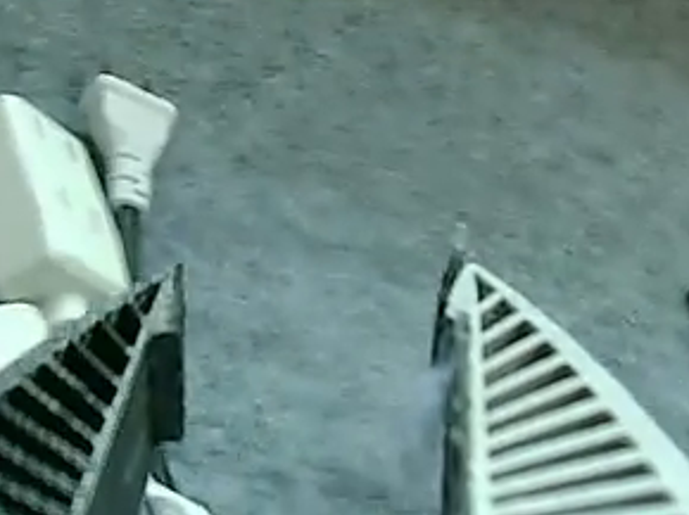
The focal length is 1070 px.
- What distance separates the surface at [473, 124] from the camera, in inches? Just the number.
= 13.0
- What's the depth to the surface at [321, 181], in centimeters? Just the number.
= 29.0
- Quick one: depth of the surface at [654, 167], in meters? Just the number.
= 0.346
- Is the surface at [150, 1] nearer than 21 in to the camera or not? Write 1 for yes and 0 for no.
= 1
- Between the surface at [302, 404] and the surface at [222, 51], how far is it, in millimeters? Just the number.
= 123
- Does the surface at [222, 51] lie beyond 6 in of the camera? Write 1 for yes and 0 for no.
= 1
